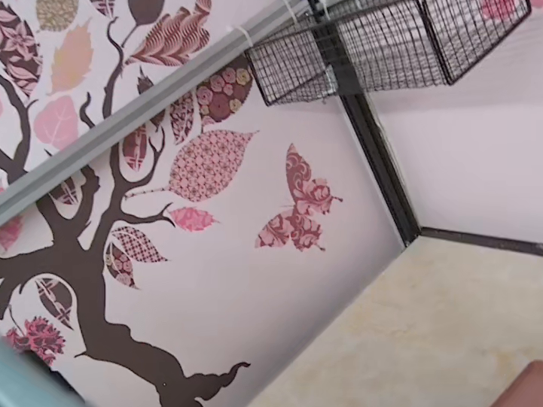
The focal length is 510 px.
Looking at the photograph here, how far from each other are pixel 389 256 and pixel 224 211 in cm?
36.8

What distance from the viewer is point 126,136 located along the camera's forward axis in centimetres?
75.4

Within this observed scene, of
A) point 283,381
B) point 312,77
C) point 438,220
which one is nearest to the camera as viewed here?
point 283,381

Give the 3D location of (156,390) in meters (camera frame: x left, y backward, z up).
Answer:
(0.183, -0.791, -0.283)

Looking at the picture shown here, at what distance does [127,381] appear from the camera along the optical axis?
30.32 inches

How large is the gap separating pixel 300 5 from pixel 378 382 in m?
0.563

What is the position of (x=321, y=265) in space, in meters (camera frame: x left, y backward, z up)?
(-0.092, -0.926, -0.110)

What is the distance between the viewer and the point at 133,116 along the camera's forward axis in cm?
73.0

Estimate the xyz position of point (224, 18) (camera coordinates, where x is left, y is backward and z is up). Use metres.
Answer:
(0.071, -0.815, 0.260)

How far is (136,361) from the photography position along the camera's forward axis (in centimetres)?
77.6

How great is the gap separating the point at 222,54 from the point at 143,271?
1.073 ft

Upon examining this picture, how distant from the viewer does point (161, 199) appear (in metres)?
0.782

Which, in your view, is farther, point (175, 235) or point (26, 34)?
point (175, 235)

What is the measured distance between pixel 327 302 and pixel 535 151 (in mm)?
428

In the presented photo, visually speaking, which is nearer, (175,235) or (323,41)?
(175,235)

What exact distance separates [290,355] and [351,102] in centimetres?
43.9

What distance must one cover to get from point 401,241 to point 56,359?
657 millimetres

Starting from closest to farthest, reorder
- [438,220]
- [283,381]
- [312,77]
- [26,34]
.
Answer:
[26,34] < [283,381] < [312,77] < [438,220]

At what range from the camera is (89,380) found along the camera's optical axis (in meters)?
0.743

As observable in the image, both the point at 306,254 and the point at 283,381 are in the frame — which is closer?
the point at 283,381

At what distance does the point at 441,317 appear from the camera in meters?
0.733

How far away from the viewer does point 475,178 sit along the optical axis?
81.6 cm

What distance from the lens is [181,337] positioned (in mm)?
806
